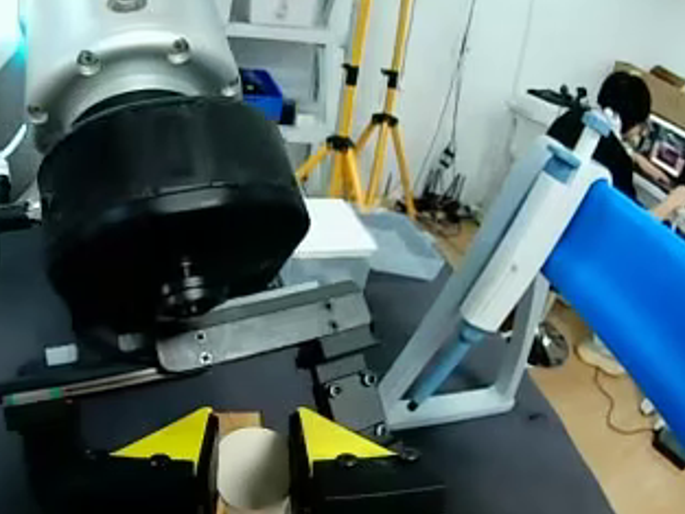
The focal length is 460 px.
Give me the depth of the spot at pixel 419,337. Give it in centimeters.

35.8 cm.

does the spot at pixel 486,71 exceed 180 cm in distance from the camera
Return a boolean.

True

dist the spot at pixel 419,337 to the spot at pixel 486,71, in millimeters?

2519 mm.

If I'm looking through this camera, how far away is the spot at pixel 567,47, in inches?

99.1 in.

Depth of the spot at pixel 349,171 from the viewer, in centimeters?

180.6 cm.

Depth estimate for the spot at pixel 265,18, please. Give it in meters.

1.545 m.

